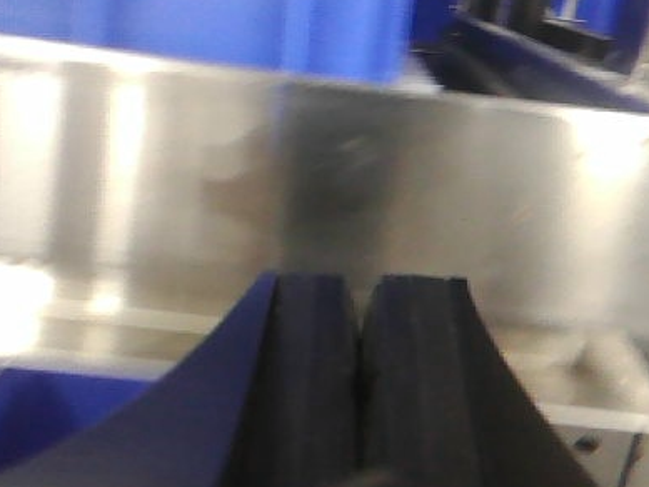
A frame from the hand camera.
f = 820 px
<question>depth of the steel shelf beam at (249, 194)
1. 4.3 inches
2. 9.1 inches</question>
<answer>2. 9.1 inches</answer>
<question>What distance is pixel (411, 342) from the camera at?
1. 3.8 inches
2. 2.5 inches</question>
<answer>1. 3.8 inches</answer>
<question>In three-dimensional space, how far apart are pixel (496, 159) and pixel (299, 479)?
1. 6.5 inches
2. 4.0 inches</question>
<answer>1. 6.5 inches</answer>
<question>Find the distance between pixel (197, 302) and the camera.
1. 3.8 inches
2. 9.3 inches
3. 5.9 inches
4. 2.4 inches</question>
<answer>2. 9.3 inches</answer>
